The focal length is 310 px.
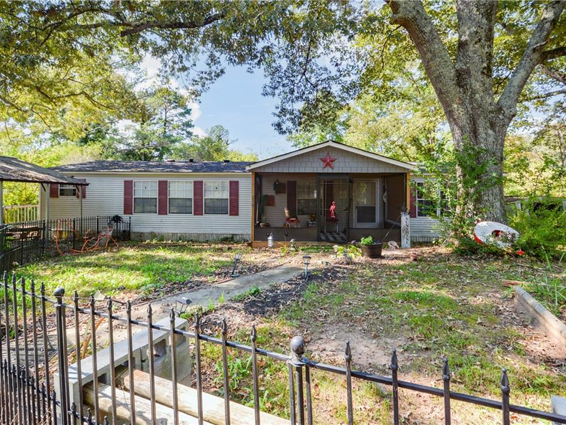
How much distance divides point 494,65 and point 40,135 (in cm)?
2961

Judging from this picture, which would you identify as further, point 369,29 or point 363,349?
point 369,29

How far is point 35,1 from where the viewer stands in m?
8.86

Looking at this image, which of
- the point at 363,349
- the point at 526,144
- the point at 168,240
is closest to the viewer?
the point at 363,349

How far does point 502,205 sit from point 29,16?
1479cm

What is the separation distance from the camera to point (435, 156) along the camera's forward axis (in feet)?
31.2

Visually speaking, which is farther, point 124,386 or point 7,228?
point 7,228

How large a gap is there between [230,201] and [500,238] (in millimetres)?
9848

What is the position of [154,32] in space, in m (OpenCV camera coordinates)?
(-4.39, -6.16, 10.48)

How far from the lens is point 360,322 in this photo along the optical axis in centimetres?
447

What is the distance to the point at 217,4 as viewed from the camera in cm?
870

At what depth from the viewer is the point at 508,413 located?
1.08 meters

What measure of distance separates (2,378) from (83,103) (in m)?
16.6

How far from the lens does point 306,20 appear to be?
8.50 metres

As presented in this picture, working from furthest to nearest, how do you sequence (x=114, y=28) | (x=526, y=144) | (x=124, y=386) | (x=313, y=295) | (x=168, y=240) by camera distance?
1. (x=526, y=144)
2. (x=168, y=240)
3. (x=114, y=28)
4. (x=313, y=295)
5. (x=124, y=386)

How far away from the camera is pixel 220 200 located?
13.7 m

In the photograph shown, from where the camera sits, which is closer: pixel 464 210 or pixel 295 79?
pixel 464 210

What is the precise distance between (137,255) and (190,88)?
22.4 feet

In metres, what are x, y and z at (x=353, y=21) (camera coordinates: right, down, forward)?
(2.00, -5.45, 8.82)

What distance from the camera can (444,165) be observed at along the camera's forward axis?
8756mm

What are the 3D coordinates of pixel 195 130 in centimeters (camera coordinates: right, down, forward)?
(-939, -873, 3275)

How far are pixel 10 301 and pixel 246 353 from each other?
4826 mm

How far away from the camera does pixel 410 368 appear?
332 centimetres
